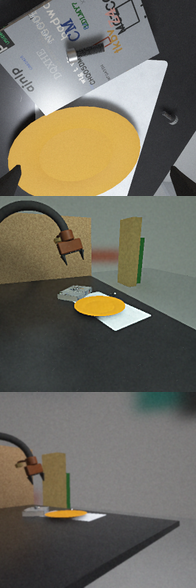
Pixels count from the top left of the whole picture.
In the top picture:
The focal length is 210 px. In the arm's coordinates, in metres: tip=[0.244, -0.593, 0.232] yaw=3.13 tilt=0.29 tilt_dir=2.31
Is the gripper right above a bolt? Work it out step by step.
Bolt: at (84, 51)
Where the gripper would land: (72, 71)
Offset right in the image ≈ 0.015 m
Offset up in the image ≈ 0.031 m
Image right, in the arm's axes = (cos(yaw), sin(yaw)) = (cos(3.13), sin(3.13)) = (-1.000, 0.012)
Image up, in the arm's axes = (-sin(yaw), cos(yaw)) = (-0.012, -1.000)
Move = offset right * image right + offset up * image up = 0.015 * (-1.000, 0.012) + 0.031 * (-0.012, -1.000) = (-0.015, -0.031) m
New position = tip + move = (0.244, -0.593) + (-0.015, -0.031) = (0.229, -0.624) m
Distance to move = sqrt((-0.015)^2 + (-0.031)^2) = 0.034 m
Lined up (within 0.02 m)? 0.034 >= 0.02, so no
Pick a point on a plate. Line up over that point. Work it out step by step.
Plate: at (75, 152)
Where the gripper would land: (72, 71)
Offset right in the image ≈ -0.002 m
Offset up in the image ≈ -0.180 m
Image right, in the arm's axes = (cos(yaw), sin(yaw)) = (cos(3.13), sin(3.13)) = (-1.000, 0.012)
Image up, in the arm's axes = (-sin(yaw), cos(yaw)) = (-0.012, -1.000)
Move = offset right * image right + offset up * image up = -0.002 * (-1.000, 0.012) + (-0.180) * (-0.012, -1.000) = (0.004, 0.180) m
New position = tip + move = (0.244, -0.593) + (0.004, 0.180) = (0.248, -0.413) m
Distance to move = sqrt(0.004^2 + 0.180^2) = 0.180 m
Lined up already (within 0.02 m)? 0.180 >= 0.02, so no
